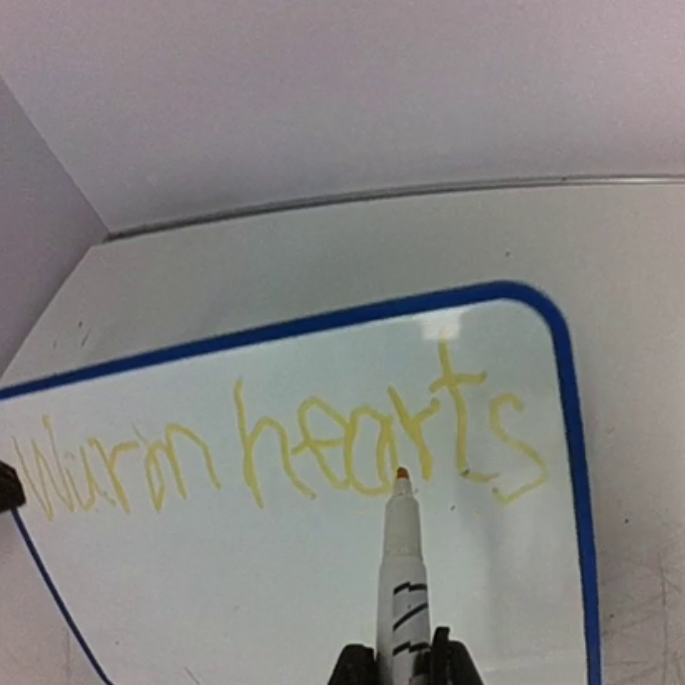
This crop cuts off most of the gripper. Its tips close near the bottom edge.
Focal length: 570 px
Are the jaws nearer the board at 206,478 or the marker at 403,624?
The marker.

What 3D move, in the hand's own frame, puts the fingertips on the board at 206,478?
8.2 cm to the left, 4.9 cm down and 12.2 cm forward.

